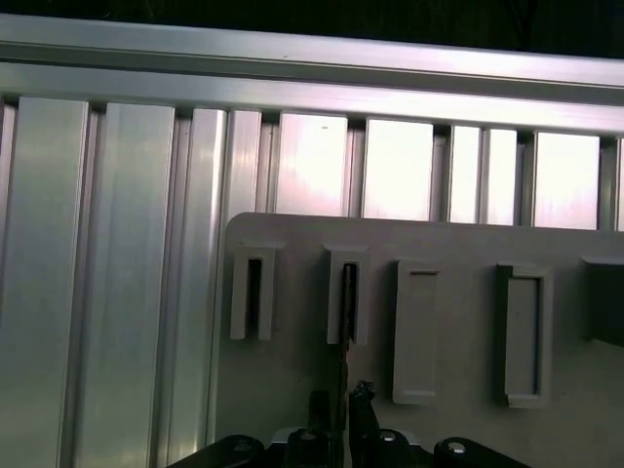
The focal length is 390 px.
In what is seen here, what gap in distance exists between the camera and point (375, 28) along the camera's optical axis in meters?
0.98

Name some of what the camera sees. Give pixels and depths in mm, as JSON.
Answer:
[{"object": "ram", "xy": [341, 362], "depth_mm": 159}]

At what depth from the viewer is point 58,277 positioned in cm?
17.1

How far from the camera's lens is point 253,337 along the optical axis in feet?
0.55

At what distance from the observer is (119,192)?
174 mm

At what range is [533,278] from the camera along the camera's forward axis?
160 millimetres

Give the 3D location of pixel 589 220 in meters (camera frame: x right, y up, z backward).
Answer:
(0.130, 0.009, -0.178)

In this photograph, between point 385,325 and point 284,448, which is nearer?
point 284,448

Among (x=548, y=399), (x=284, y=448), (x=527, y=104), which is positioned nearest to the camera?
(x=284, y=448)

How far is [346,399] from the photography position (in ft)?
0.53

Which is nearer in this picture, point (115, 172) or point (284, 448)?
point (284, 448)

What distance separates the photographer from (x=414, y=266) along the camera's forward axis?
160mm

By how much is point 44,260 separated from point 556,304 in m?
0.23

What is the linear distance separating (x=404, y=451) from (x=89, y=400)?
5.49 inches

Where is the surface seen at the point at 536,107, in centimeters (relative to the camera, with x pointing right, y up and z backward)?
(10.6, 6.2, -18.0)

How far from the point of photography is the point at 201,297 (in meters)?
0.17

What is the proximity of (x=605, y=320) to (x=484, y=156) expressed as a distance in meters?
0.09

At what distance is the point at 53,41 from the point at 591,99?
0.25 m
